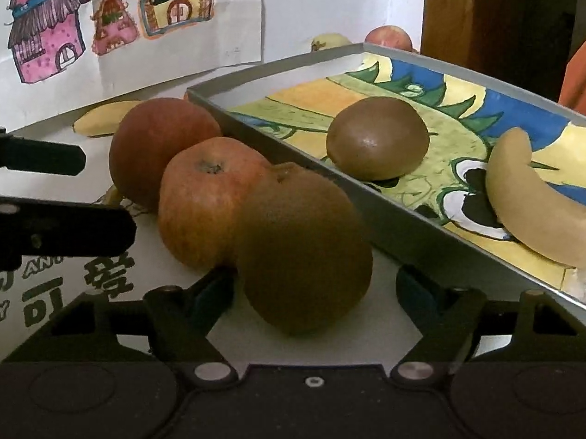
the brown kiwi at column 304, row 253 grip opening:
0.047 metres
far object the red apple at column 209, row 179 vs the brown kiwi at column 304, row 253:
the red apple
the banana at column 571, row 234 z distance from camera:
0.136 metres
